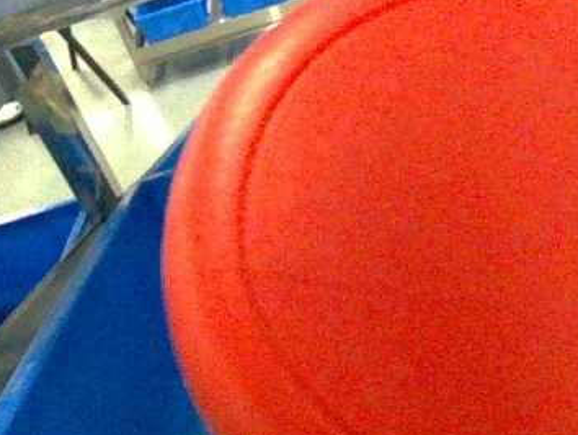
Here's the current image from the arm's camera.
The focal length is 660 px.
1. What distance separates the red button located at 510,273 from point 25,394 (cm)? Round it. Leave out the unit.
38
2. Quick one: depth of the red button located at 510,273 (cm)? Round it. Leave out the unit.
6
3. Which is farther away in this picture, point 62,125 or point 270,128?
point 62,125
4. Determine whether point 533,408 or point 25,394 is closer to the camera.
point 533,408
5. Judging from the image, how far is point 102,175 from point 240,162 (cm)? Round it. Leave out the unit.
113
